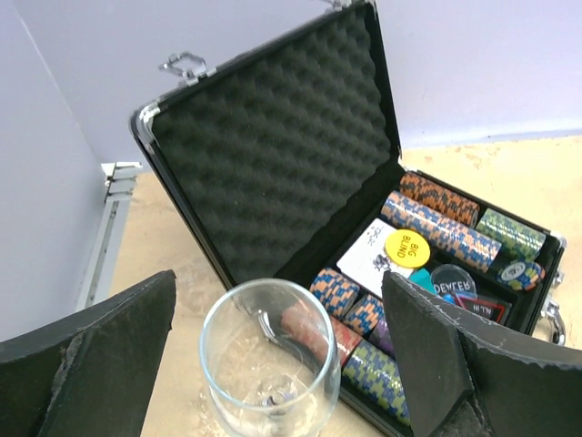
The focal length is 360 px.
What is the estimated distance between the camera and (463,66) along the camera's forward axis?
51.1cm

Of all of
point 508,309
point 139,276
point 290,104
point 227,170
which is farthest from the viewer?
point 139,276

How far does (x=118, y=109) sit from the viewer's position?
19.28 inches

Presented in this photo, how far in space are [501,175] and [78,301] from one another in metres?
0.596

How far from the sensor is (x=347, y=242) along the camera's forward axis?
403mm

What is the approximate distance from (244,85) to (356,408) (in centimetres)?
28.2

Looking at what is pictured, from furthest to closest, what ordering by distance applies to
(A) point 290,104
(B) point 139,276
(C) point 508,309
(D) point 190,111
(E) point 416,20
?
(E) point 416,20, (B) point 139,276, (C) point 508,309, (A) point 290,104, (D) point 190,111

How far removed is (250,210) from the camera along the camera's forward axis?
325mm

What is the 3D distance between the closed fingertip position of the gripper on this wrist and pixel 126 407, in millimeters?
69

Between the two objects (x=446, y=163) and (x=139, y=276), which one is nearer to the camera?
(x=139, y=276)

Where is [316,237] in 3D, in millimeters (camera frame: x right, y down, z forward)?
(21, 18, 397)

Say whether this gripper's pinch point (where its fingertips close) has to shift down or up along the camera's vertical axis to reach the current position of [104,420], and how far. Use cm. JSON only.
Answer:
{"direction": "down", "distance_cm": 2.7}

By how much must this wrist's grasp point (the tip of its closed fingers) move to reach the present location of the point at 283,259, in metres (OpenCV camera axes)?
(-0.006, 0.015, 0.219)

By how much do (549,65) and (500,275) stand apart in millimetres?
358

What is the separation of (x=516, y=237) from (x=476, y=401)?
0.383 metres

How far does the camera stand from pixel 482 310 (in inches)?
14.17

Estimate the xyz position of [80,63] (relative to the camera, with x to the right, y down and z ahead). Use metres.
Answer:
(-0.270, -0.197, 0.437)

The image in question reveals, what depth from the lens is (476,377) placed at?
7.3cm

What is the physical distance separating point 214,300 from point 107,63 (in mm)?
326

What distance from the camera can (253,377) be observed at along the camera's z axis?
33.9 cm

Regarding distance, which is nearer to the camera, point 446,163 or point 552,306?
point 552,306

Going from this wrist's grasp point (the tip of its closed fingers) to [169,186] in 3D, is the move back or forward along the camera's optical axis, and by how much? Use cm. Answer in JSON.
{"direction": "forward", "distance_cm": 11.1}

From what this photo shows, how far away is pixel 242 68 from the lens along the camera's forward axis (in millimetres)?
280

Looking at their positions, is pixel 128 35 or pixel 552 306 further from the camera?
pixel 128 35

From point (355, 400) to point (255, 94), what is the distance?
0.270 m

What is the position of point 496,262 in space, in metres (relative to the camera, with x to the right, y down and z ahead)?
(0.230, 0.047, 0.404)

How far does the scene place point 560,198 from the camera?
49.2 cm
